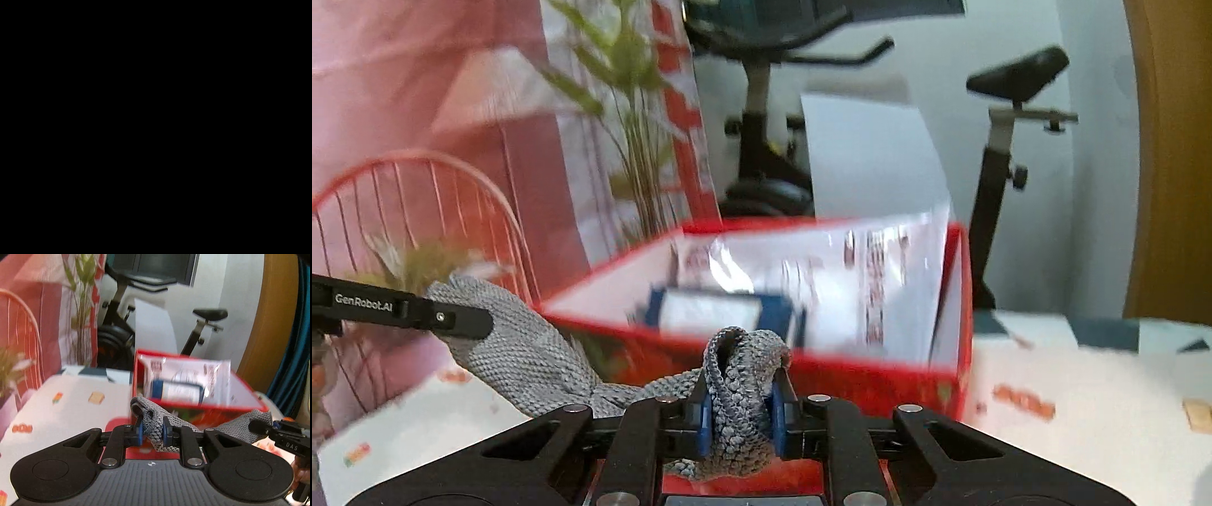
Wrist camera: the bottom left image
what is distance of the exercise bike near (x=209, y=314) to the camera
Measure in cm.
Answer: Maybe 82.2 centimeters.
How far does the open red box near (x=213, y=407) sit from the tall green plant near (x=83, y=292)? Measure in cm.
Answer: Just about 65.8 centimeters.
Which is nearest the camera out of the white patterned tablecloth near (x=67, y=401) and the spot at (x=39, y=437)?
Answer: Looks like the spot at (x=39, y=437).
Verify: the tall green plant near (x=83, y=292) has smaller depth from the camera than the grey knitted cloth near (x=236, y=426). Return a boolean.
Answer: False
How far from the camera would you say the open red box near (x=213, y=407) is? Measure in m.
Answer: 0.227 meters.
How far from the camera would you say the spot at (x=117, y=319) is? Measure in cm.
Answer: 87.2 centimeters or so.
